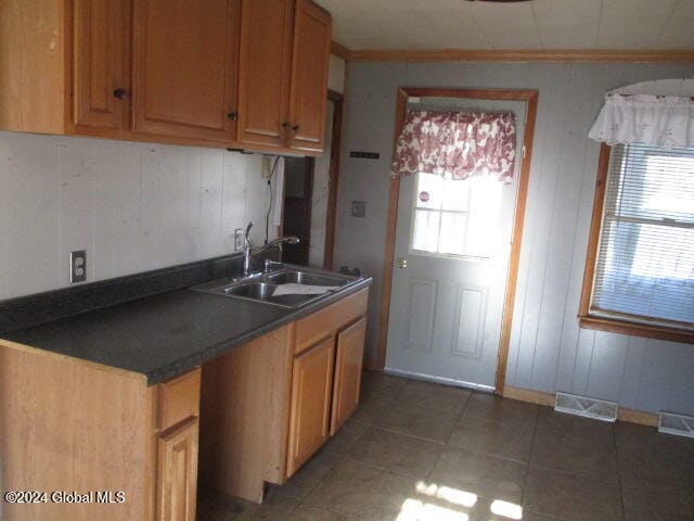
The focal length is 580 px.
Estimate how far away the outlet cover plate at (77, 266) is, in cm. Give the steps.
Edge pixels: (78, 249), (78, 283)
Physical size ~ 11.9 cm
Apparent size = 283 - 249 = 34 px
Distance from the camera = focal length * physical size / apparent size = 580 * 11.9 / 34 = 203.0 cm
